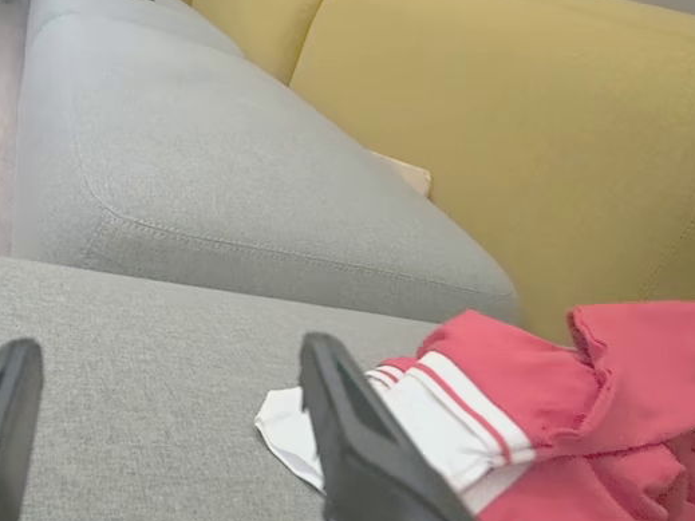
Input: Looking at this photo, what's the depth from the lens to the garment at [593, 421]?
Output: 28.9 cm
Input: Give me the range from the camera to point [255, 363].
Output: 35.7 cm
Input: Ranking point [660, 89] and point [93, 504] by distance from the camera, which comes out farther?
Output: point [660, 89]
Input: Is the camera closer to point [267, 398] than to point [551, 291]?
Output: yes
